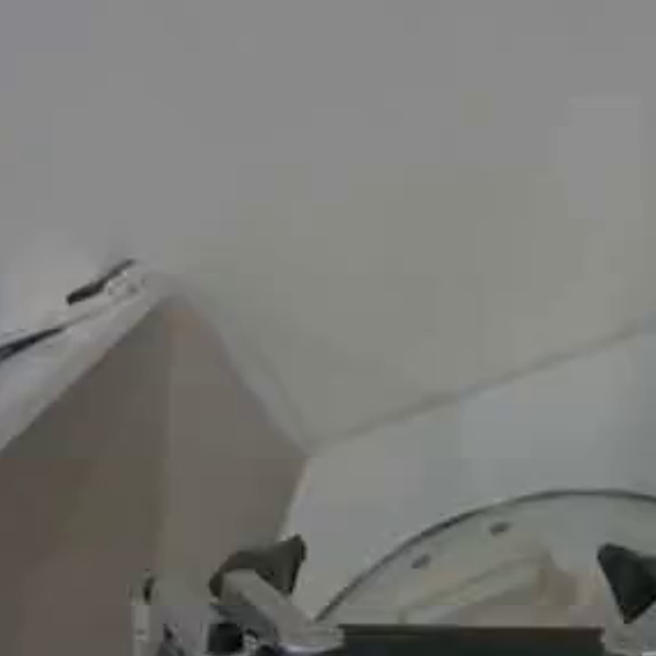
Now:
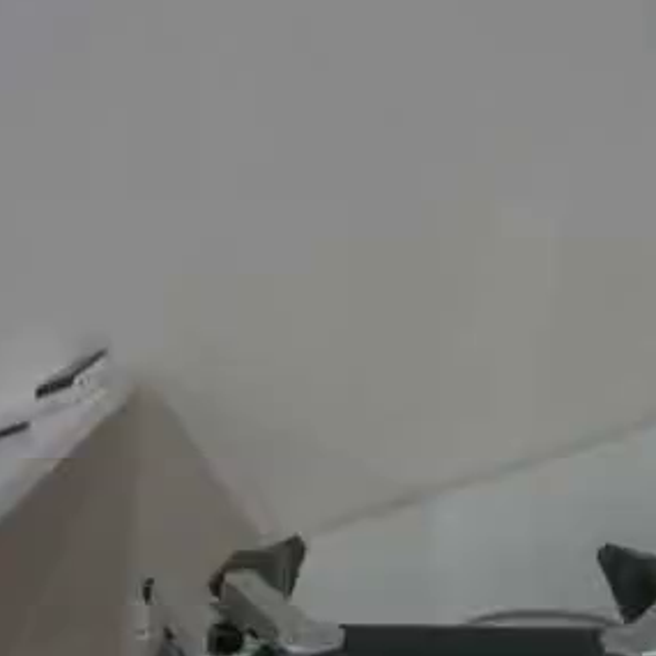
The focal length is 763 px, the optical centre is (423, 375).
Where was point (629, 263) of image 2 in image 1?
[655, 157]
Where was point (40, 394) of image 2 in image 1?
[71, 301]
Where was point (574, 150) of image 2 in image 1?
[599, 40]
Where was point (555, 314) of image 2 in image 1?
[580, 211]
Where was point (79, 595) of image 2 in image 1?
[116, 503]
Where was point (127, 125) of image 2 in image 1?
[146, 26]
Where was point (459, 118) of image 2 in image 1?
[481, 9]
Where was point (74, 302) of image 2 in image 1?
[100, 211]
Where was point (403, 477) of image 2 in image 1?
[430, 380]
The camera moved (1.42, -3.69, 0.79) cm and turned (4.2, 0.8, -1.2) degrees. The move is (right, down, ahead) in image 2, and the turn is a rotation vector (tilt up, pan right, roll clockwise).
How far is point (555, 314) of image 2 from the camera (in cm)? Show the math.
Same point in image 1: (580, 211)
Lens distortion: small
Without the rotation = (580, 211) rotated by (-4.2, -0.8, 1.2) degrees = (570, 272)
Parallax in y = 272 - 314 = -42 px
Pixels from centre = 272 - 375 = -103 px
Depth = (focal length * move down - pixels from centre * move ahead) / parallax = (763 * (-3.69) - (-103) * 0.79) / (-42) = (-2815.47 - (-81.37)) / (-42) = -2734.1 / (-42) = 65.1 cm
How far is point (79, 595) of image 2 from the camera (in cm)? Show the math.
Same point in image 1: (116, 503)
Lens distortion: small
Without the rotation = (116, 503) rotated by (-4.2, -0.8, 1.2) degrees = (96, 555)
Parallax in y = 555 - 595 = -40 px
Pixels from centre = 555 - 375 = 180 px
Depth = (focal length * move down - pixels from centre * move ahead) / parallax = (763 * (-3.69) - 180 * 0.79) / (-40) = (-2815.47 - 142.2) / (-40) = -2957.67 / (-40) = 73.9 cm
